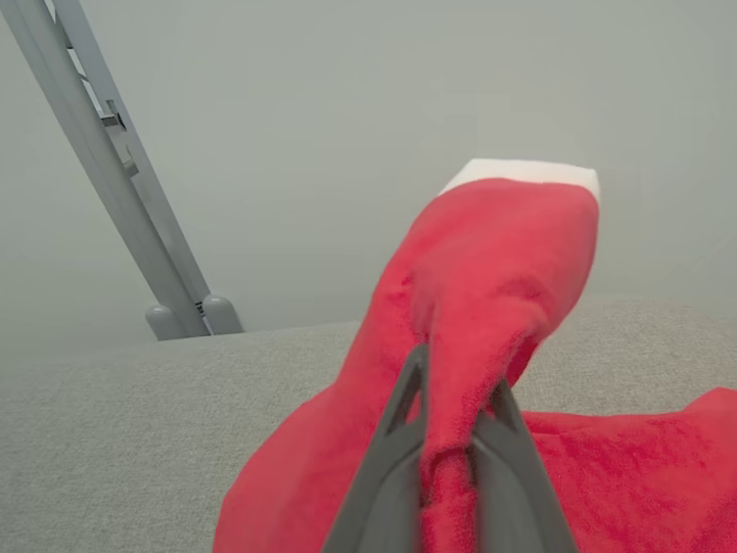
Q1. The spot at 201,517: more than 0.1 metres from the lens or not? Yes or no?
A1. yes

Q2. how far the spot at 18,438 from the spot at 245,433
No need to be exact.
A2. approximately 0.18 metres

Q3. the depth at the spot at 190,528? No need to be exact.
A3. approximately 0.28 metres

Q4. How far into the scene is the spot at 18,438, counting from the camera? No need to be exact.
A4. approximately 0.39 metres

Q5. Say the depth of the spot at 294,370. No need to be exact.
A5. approximately 0.38 metres

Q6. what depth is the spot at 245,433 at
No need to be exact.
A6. approximately 0.34 metres

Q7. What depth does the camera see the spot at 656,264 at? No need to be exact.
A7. approximately 0.57 metres

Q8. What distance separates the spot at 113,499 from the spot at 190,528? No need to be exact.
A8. approximately 0.06 metres

